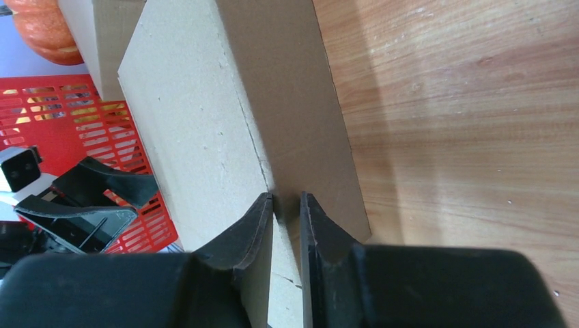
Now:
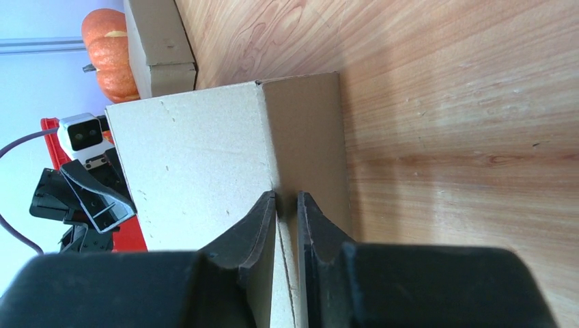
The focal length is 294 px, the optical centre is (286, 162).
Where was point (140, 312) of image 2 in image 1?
on the gripper
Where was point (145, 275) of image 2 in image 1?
on the gripper
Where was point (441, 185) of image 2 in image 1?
[560, 84]
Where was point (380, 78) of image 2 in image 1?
out of view
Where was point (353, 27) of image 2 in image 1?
out of view
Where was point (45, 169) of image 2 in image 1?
out of view
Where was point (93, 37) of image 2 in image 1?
out of view
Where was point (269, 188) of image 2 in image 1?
moved
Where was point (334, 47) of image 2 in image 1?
out of view
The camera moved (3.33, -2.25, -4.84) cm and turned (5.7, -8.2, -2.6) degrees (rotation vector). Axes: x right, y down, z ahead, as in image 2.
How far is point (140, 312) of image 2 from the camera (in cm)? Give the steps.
Same point in image 1: it moves with the camera, so can't triangulate
Estimated depth ~ 3.0 cm
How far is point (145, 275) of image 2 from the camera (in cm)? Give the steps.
Same point in image 1: it moves with the camera, so can't triangulate
Estimated depth ~ 3.2 cm
